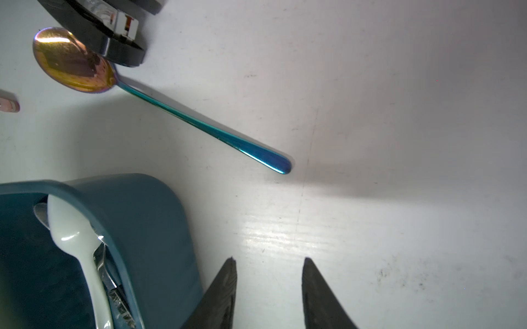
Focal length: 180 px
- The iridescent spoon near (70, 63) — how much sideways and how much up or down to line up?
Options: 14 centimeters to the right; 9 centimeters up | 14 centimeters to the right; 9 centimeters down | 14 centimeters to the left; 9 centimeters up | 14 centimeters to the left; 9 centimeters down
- 14 centimeters to the left; 9 centimeters up
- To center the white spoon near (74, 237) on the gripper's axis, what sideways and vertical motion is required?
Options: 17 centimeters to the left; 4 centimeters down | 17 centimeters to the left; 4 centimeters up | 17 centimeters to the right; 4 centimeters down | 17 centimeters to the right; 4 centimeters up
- 17 centimeters to the left; 4 centimeters down
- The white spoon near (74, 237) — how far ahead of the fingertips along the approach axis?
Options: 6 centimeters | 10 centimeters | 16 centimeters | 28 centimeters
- 6 centimeters
